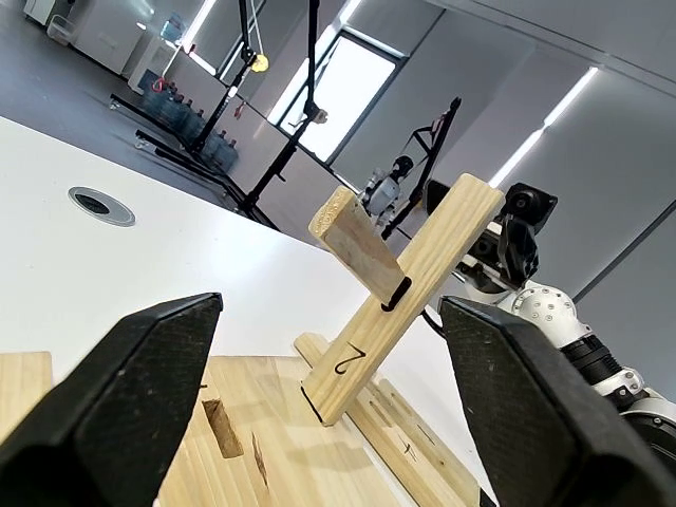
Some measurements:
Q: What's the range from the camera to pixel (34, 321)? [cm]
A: 18.0
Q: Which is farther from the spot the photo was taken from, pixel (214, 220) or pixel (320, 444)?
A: pixel (214, 220)
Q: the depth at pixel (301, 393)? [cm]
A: 24.0
